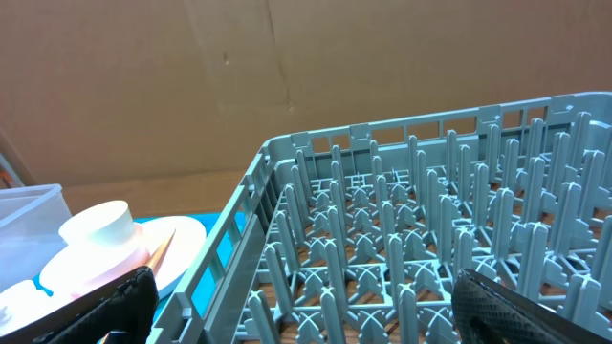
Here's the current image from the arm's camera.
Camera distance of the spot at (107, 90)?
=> Approximately 66.3 cm.
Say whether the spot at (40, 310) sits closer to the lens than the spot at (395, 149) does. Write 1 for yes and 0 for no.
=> 1
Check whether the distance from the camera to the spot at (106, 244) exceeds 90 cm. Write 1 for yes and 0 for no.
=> 0
